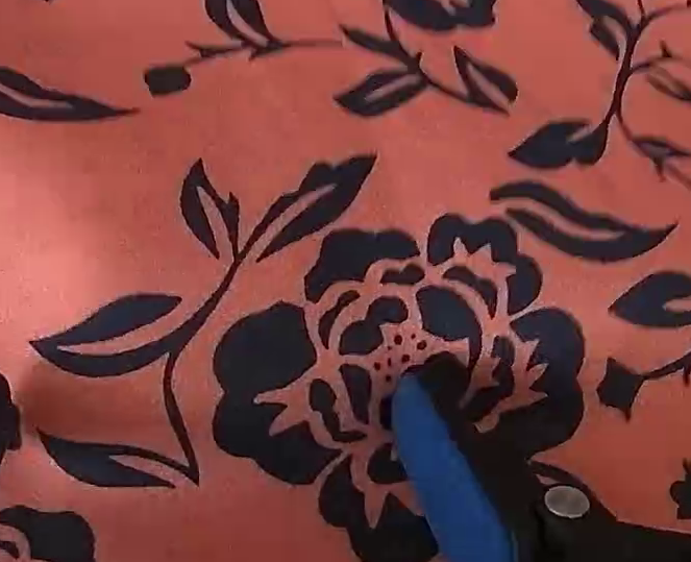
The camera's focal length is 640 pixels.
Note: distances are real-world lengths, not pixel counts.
line length point (152, 93) to point (228, 502):
0.092 meters
foreground pick, point (228, 502) vs point (592, 242):
point (228, 502)
point (406, 156)–point (175, 560) distance:
0.096 meters
point (406, 156) depth from viewpoint:
0.141 meters
